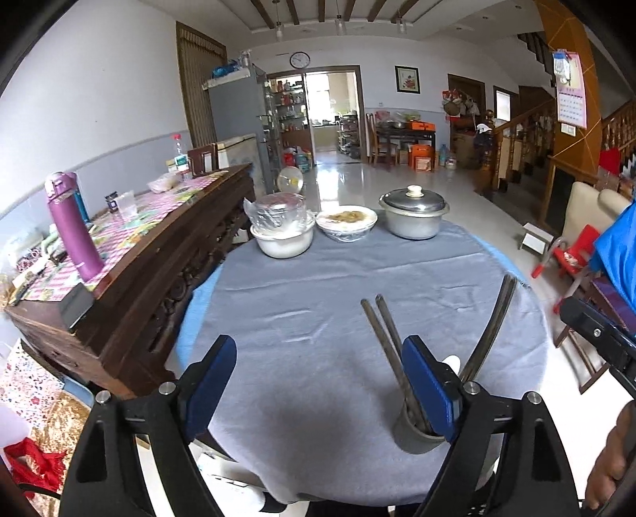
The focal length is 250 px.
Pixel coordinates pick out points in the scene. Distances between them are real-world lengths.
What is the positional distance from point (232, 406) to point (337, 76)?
528.4 centimetres

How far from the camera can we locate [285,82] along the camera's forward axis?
11.668 ft

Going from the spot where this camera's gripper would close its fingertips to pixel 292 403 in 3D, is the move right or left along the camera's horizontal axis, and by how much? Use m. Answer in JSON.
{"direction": "left", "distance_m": 0.039}

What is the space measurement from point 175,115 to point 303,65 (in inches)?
118.35

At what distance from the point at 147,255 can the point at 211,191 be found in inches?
13.42

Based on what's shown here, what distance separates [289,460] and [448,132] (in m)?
5.51

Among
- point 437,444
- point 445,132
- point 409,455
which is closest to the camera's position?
point 437,444

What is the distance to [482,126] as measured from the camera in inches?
83.15

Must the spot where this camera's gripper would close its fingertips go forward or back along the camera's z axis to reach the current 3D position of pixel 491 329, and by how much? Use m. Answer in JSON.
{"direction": "forward", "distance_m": 0.065}

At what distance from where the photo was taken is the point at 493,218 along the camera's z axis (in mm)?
2118

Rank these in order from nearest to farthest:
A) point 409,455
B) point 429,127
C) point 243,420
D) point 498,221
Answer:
point 409,455 → point 243,420 → point 498,221 → point 429,127

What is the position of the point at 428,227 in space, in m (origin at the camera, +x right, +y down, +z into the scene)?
(0.325, -0.134, 0.657)

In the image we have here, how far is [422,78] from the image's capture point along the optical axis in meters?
3.28

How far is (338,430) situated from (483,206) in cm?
304.9

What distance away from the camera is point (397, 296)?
0.51 metres

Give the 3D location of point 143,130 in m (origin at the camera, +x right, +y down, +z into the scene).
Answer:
(-1.397, -1.144, 1.330)

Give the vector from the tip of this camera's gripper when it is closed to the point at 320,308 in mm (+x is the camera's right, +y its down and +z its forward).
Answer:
(6, 38, 377)

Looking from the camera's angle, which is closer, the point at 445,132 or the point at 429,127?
the point at 429,127

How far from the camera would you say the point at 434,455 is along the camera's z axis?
0.24 meters

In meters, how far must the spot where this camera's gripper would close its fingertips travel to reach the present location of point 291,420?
0.26

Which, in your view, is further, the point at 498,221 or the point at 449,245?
the point at 498,221

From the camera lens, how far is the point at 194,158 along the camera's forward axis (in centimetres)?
132.4

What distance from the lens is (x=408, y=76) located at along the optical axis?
3306 mm

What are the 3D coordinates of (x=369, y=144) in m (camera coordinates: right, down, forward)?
(0.999, -2.504, 4.196)

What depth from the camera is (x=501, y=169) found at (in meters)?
2.35

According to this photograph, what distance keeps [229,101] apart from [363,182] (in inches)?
85.20
